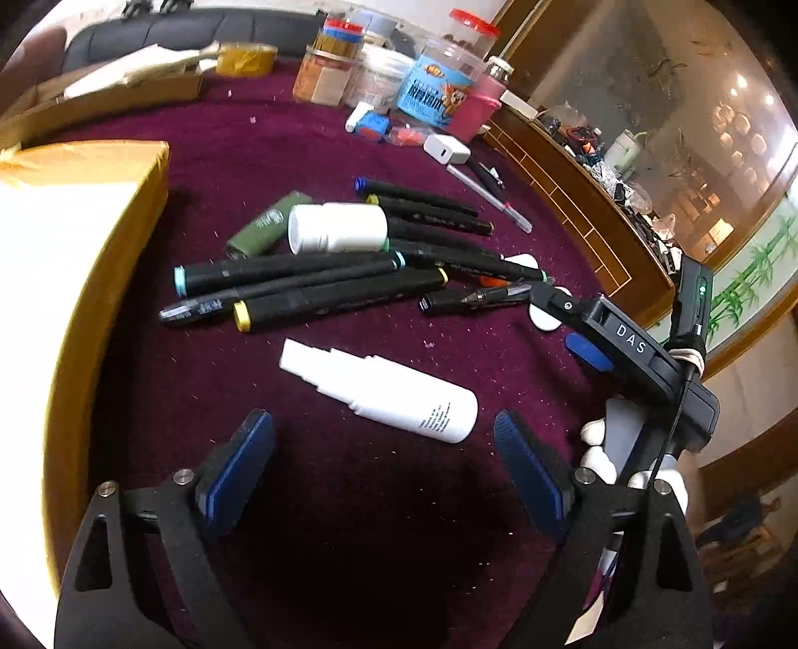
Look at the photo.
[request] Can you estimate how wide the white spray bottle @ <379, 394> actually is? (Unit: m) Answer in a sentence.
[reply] A gripper closing on the white spray bottle @ <379, 394> needs an opening of about 0.032 m.
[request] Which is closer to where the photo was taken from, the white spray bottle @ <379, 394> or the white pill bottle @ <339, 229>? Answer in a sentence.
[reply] In this photo, of the white spray bottle @ <379, 394> and the white pill bottle @ <339, 229>, the one closer to the camera is the white spray bottle.
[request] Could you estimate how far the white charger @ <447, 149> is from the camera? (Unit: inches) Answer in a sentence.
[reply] Relative to the camera, the white charger @ <447, 149> sits at a depth of 14.6 in.
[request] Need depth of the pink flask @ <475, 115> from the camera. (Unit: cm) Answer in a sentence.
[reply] The distance from the camera to the pink flask @ <475, 115> is 42.7 cm.
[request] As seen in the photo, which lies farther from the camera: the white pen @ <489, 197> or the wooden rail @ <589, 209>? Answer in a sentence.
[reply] Between the white pen @ <489, 197> and the wooden rail @ <589, 209>, the greater distance from the camera belongs to the wooden rail.
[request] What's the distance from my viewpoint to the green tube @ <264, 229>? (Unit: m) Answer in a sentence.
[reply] The range from the camera to the green tube @ <264, 229> is 0.173 m.
